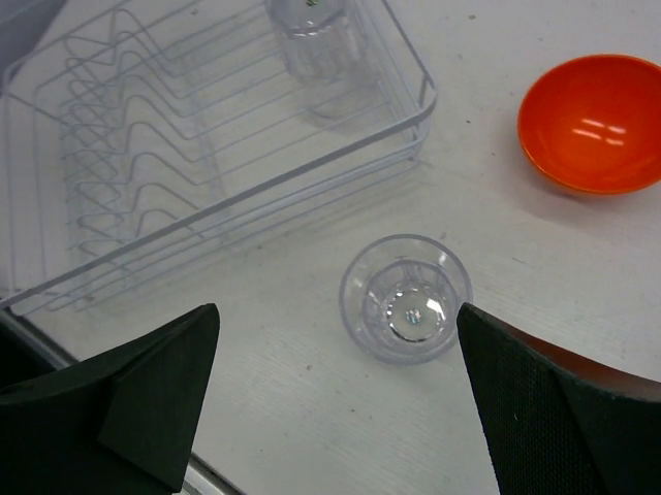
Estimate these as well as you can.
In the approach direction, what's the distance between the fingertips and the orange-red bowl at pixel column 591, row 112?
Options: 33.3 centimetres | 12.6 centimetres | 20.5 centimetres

20.5 centimetres

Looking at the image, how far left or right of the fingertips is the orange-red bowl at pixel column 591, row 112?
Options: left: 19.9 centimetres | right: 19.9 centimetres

right: 19.9 centimetres

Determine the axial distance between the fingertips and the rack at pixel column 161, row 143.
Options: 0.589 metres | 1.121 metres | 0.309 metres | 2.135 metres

0.309 metres

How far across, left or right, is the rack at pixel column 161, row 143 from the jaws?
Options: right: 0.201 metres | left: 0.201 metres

left: 0.201 metres

